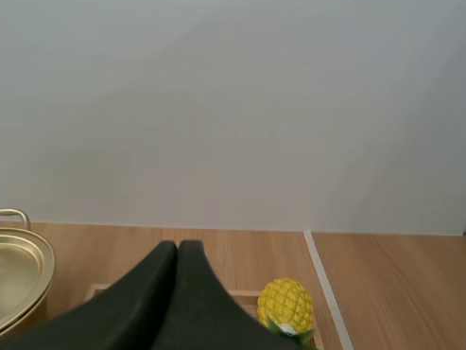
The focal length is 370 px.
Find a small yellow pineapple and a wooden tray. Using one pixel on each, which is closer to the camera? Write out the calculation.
Small yellow pineapple: at (285, 305), depth ~ 36.8 cm
Wooden tray: at (250, 300), depth ~ 43.2 cm
Compare the depths: 36.8 < 43.2
Closer to the camera: small yellow pineapple
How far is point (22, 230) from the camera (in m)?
0.44
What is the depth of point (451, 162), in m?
0.54
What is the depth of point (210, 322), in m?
0.07
